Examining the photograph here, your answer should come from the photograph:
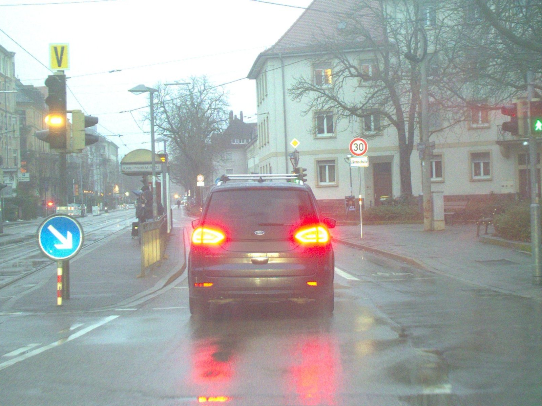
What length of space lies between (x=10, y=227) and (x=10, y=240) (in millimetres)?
170

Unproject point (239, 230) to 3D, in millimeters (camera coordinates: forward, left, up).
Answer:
(13598, 370, -325)

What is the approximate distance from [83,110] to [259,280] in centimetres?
445

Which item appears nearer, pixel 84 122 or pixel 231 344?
pixel 231 344

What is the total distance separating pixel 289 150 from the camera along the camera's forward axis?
238 ft

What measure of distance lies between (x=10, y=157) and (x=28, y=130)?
595 mm

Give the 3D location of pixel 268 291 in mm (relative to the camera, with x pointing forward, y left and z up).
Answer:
(13512, 32, -1030)

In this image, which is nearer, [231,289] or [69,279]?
[231,289]

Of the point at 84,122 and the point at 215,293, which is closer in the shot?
the point at 215,293

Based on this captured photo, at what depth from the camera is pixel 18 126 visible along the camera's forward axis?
629 inches

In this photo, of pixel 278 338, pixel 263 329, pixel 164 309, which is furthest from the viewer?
pixel 164 309

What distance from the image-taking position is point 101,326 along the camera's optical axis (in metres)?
16.1

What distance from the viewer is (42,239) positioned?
1603cm

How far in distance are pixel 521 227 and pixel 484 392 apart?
64.9 ft

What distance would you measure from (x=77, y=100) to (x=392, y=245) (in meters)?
14.9

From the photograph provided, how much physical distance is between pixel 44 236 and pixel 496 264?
413 inches

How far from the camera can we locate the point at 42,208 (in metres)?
16.1

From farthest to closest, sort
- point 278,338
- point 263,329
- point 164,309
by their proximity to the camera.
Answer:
point 164,309 → point 263,329 → point 278,338

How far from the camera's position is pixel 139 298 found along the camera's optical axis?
1625cm

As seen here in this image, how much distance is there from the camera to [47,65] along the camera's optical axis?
17.0 meters

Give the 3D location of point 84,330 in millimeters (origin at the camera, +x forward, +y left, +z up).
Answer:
(13069, 2092, -1421)

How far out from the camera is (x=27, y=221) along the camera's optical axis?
52.6 feet

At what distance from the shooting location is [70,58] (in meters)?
17.1
